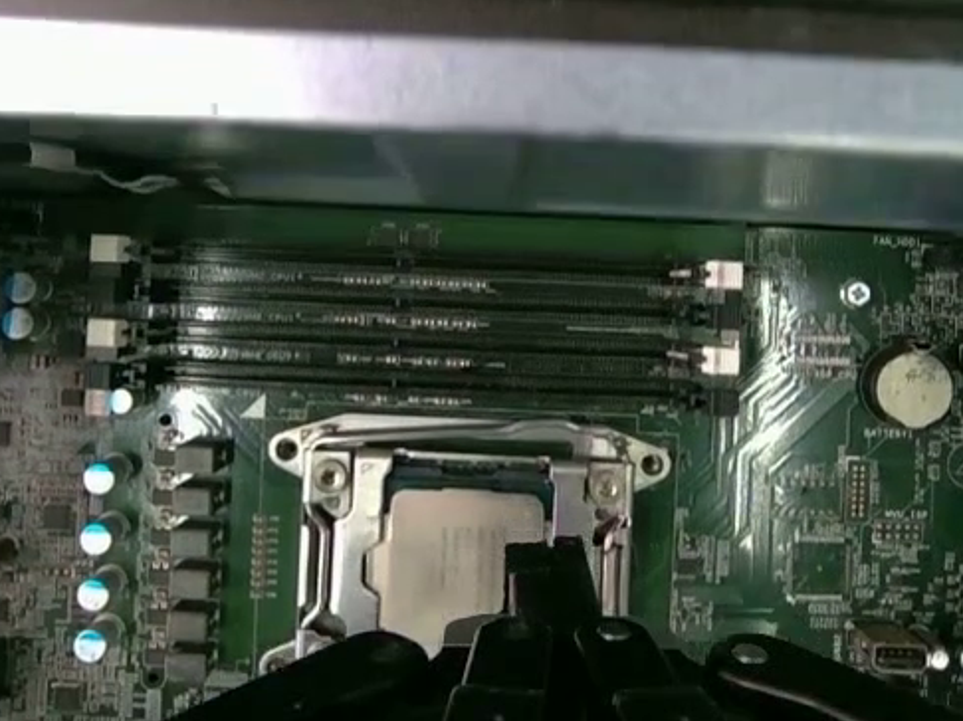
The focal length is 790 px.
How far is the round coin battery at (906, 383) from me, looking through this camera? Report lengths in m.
Close to 0.200 m.
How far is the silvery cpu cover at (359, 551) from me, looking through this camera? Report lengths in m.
Close to 0.195 m.
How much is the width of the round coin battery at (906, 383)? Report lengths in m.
It measures about 0.024 m.
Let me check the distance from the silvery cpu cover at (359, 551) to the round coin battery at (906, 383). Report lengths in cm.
Just about 14.5 cm.
